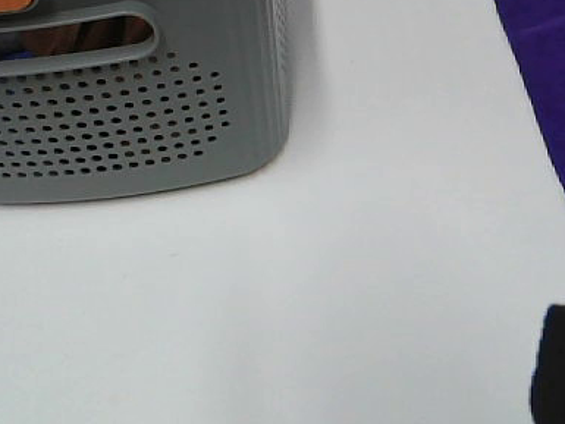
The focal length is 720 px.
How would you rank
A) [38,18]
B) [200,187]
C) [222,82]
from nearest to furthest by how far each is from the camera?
[38,18] → [222,82] → [200,187]

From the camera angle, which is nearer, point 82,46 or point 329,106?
point 82,46

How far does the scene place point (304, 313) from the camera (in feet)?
1.344

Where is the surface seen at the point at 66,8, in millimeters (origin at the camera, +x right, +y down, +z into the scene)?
(-102, -96, 334)

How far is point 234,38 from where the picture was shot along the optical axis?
373 millimetres

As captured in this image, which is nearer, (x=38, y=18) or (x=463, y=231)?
(x=38, y=18)

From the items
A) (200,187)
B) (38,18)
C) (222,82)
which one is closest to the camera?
(38,18)

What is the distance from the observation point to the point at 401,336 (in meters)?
0.395

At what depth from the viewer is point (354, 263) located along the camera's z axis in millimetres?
427

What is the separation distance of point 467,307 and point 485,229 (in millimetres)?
54

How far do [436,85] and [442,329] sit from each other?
0.190 metres

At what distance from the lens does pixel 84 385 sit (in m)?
0.396

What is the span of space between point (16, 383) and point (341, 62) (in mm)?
312

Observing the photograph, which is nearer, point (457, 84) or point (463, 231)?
point (463, 231)

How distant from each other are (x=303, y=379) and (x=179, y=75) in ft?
0.570

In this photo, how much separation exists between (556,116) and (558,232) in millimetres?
94

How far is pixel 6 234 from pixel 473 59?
34.4cm

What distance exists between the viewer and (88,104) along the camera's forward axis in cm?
39.3

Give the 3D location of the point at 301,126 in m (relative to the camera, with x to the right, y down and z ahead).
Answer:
(0.013, -0.059, 0.499)

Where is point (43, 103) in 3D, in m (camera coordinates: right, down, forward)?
(-0.131, -0.059, 0.389)

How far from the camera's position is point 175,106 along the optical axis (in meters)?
0.404

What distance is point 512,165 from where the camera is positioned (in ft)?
1.508

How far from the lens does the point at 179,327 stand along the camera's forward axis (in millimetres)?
412
